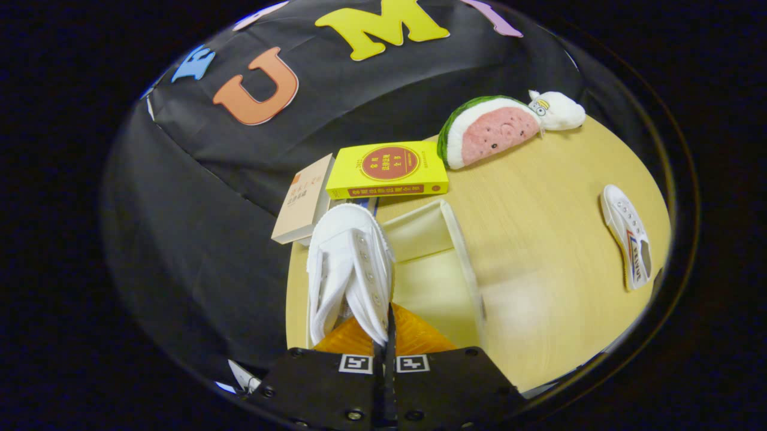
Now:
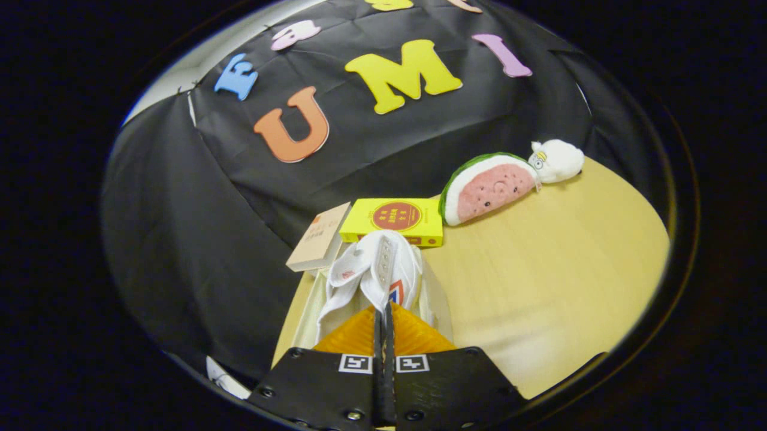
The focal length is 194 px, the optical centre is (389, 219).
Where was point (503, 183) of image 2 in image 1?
[510, 125]
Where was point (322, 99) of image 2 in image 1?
[288, 56]
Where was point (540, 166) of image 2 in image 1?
[542, 113]
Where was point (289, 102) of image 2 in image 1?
[250, 66]
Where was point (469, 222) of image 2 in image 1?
[474, 166]
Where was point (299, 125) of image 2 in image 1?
[263, 85]
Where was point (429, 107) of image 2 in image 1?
[414, 53]
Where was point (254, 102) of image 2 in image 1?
[211, 76]
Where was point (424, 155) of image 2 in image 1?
[410, 98]
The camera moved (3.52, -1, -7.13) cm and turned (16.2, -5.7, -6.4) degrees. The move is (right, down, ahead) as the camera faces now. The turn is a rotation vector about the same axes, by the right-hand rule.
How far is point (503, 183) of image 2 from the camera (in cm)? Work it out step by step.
In image 1: (510, 125)
Lens distortion: too large to triangulate
Estimated depth: about 40.4 cm
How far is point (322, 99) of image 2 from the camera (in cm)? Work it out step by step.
In image 1: (288, 56)
Lens distortion: too large to triangulate
Estimated depth: about 57.2 cm
